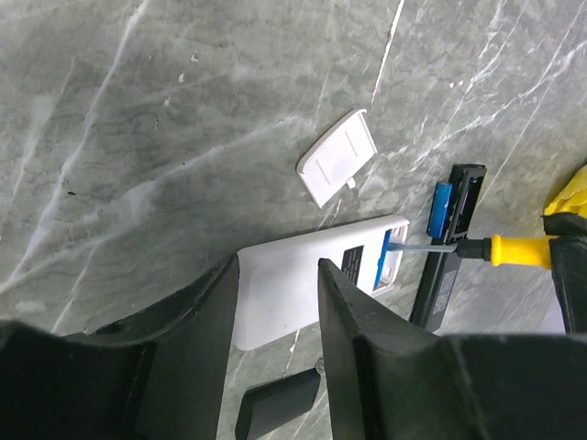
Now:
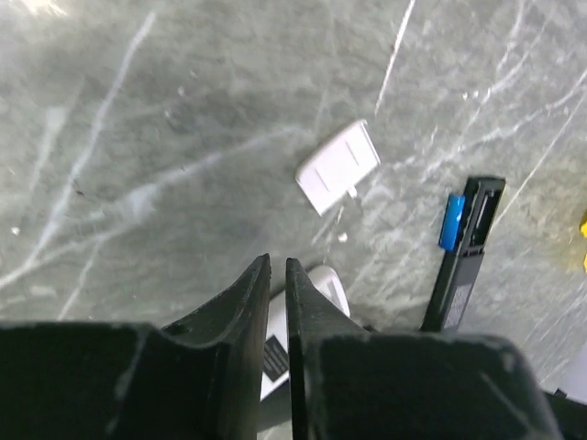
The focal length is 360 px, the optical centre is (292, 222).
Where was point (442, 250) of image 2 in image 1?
[430, 238]
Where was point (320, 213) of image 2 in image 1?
[321, 206]
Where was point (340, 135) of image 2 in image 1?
[341, 125]
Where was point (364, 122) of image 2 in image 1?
[363, 111]
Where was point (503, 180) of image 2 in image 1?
[483, 167]
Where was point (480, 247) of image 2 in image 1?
[464, 234]
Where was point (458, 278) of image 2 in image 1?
[445, 264]
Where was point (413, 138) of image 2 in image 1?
[405, 128]
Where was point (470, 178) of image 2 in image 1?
[454, 166]
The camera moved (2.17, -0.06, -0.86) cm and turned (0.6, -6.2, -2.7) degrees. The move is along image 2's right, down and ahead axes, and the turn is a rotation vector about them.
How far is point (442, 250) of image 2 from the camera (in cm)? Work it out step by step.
Same point in image 1: (430, 238)
Lens distortion: small
Without the rotation = (430, 238) rotated by (-0.6, 6.2, 2.7) degrees = (476, 250)
Disparity in x = 476 - 442 = 34 px
Pixels from centre = 476 - 292 = 184 px
Depth = (focal length * move right - pixels from centre * move ahead) / disparity = (360 * 2.17 - 184 * (-0.86)) / 34 = (781.2 - (-158.24)) / 34 = 939.44 / 34 = 27.6 cm
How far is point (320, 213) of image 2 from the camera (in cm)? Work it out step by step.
Same point in image 1: (321, 206)
Lens distortion: small
Without the rotation = (321, 206) rotated by (-0.6, 6.2, 2.7) degrees = (361, 212)
Disparity in x = 361 - 320 = 41 px
Pixels from centre = 361 - 292 = 69 px
Depth = (focal length * move right - pixels from centre * move ahead) / disparity = (360 * 2.17 - 69 * (-0.86)) / 41 = (781.2 - (-59.34)) / 41 = 840.54 / 41 = 20.5 cm
